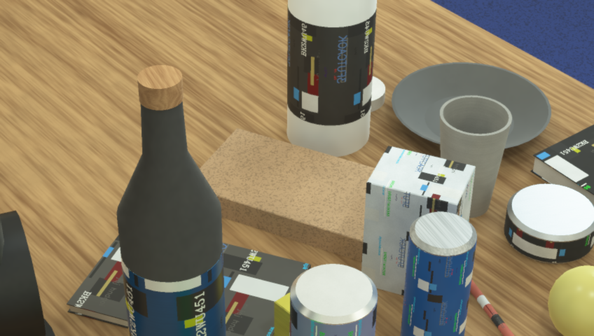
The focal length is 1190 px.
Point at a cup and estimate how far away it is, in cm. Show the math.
Location: (475, 145)
Opposite edges: (441, 147), (500, 163)
Size in the image = √((500 − 441)² + (163 − 147)²) = 61 px
Physical size ≈ 5.8 cm
Distance from the camera = focal length × physical size ÷ size in the image = 1190 × 5.8 ÷ 61 = 113.1 cm
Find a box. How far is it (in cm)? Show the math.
Location: (403, 201)
Opposite edges: (396, 293), (428, 155)
Size in the image = √((428 − 396)² + (293 − 155)²) = 142 px
Physical size ≈ 12.9 cm
Distance from the camera = focal length × physical size ÷ size in the image = 1190 × 12.9 ÷ 142 = 108.1 cm
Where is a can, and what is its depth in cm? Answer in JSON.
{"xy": [550, 223], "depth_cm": 109.7}
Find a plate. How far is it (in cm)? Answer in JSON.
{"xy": [466, 79], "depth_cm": 133.4}
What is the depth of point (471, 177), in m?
1.02
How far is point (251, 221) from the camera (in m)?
1.14
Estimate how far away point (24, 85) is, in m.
1.34
